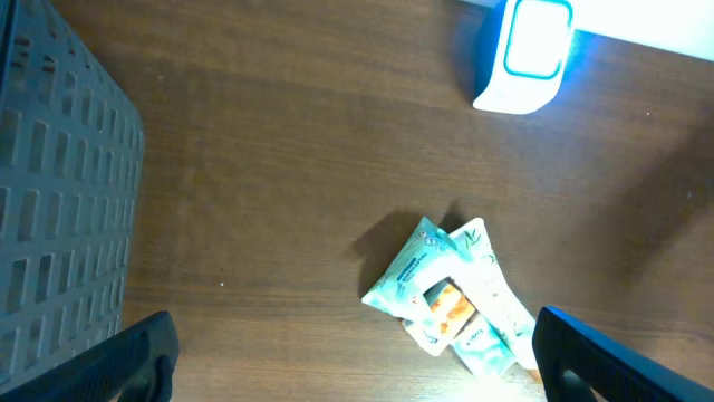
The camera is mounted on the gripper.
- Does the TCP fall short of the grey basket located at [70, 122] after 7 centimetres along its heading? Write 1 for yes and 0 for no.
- 1
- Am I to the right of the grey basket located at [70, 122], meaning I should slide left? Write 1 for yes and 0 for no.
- 1
